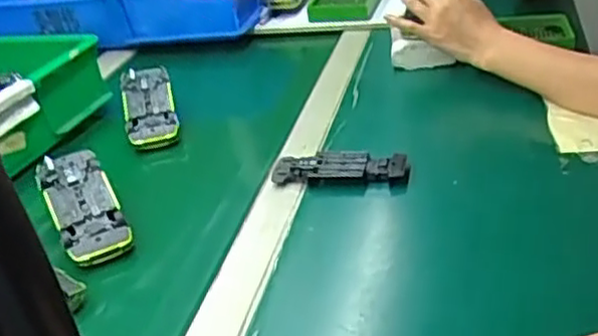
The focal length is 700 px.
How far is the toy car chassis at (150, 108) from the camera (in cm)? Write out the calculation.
Opposite edges: (146, 68), (155, 149)
True size ≈ 9.4 cm
Apparent size = √((155 − 146)² + (149 − 68)²) = 81 px
Depth = focal length × true size ÷ apparent size = 700 × 9.4 ÷ 81 = 81.2 cm
